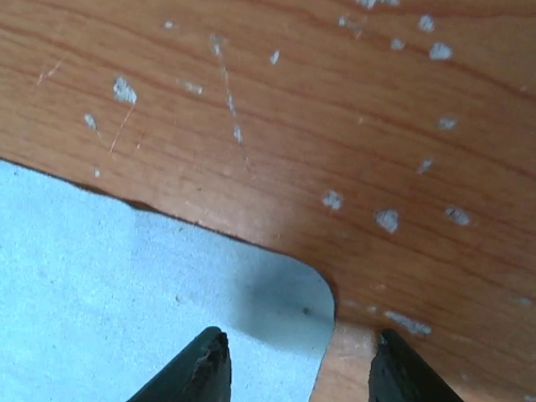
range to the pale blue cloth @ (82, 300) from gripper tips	2.5 inches
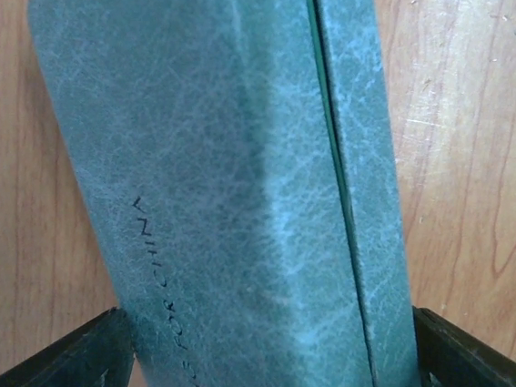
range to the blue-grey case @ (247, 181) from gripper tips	2.2 inches
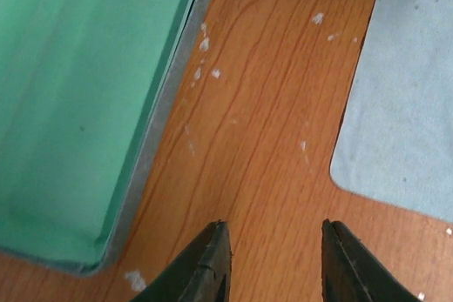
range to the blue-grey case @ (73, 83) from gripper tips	5.1 inches
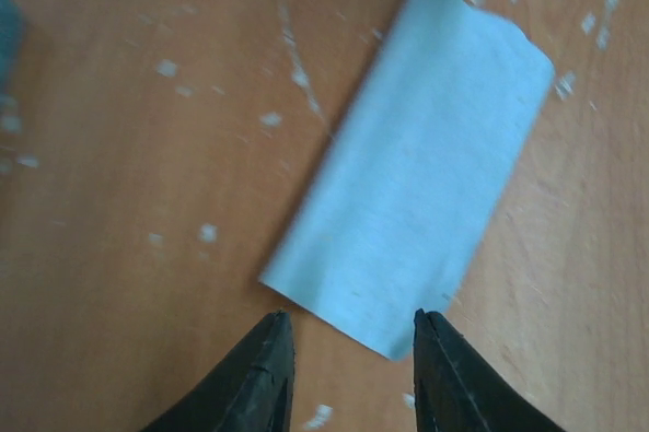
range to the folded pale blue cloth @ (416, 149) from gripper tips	3.5 inches
